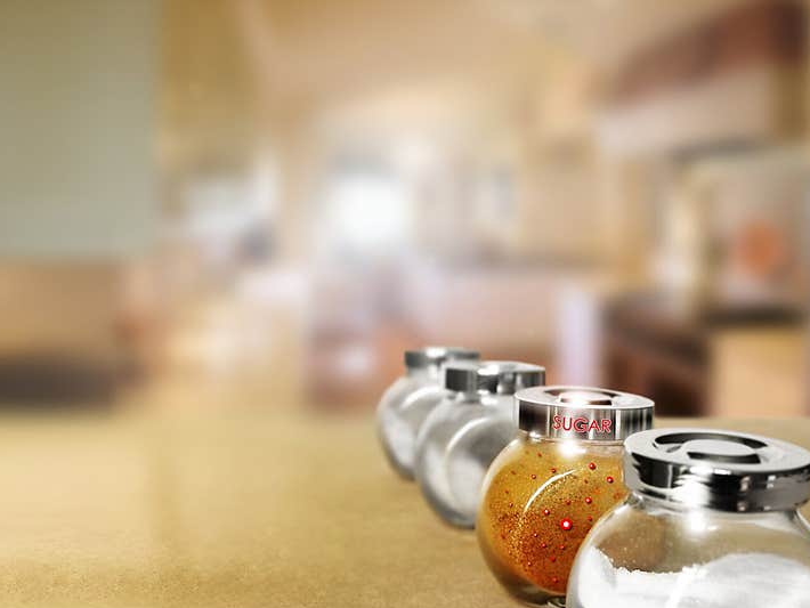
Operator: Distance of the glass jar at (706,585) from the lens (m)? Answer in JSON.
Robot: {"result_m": 0.532}
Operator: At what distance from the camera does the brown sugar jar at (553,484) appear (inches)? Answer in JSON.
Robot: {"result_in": 26.0}
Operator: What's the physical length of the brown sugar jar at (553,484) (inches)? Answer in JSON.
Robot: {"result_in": 3.4}
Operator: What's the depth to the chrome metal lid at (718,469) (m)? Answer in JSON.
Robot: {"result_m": 0.527}
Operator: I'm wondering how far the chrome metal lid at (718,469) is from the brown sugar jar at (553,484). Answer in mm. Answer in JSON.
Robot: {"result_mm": 140}
